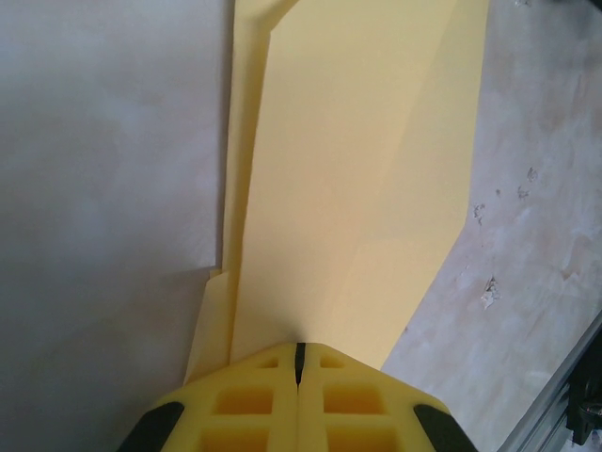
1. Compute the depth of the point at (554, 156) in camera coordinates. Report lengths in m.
about 0.176 m
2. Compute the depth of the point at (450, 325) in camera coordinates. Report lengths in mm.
about 142 mm
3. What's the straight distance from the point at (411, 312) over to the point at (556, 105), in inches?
about 4.9 in
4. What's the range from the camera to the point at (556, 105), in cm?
about 16.7 cm
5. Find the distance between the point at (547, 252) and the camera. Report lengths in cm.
about 19.3 cm
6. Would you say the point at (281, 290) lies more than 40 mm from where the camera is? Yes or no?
yes
